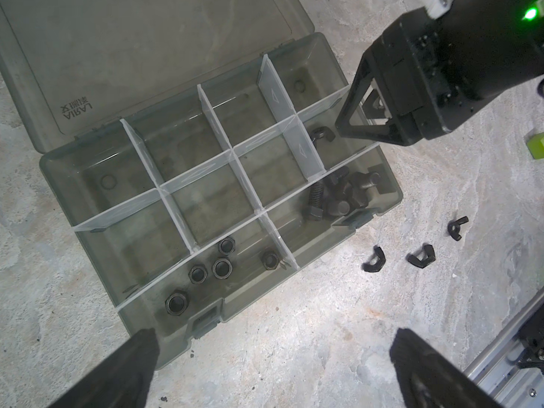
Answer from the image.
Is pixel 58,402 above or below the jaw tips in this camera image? below
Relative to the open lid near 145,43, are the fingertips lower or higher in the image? lower
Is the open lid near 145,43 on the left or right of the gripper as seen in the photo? left
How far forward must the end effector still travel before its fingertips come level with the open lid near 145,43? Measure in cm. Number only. 25.7
